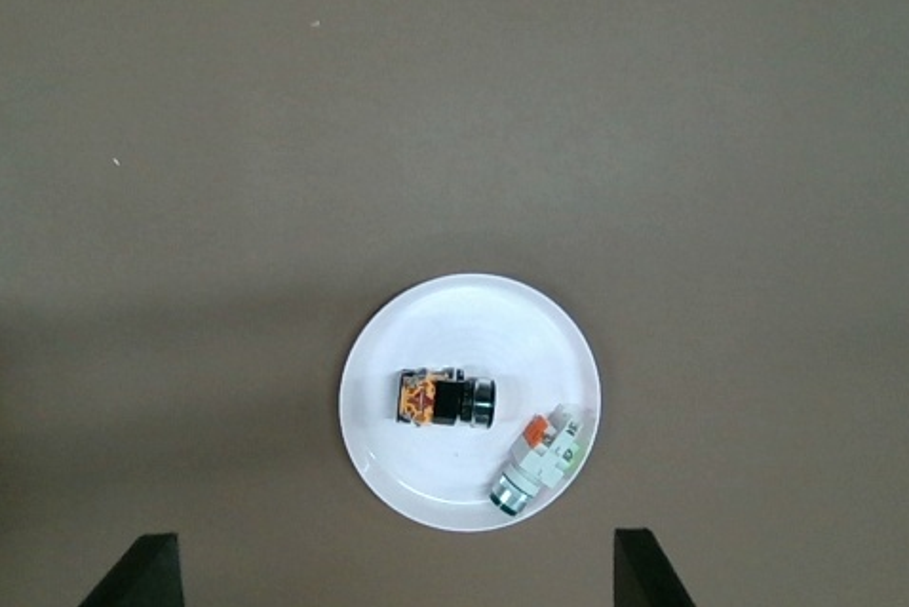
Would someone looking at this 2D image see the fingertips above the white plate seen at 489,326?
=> no
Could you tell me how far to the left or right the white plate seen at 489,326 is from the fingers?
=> 4.6 cm right
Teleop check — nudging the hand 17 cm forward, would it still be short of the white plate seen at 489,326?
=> yes
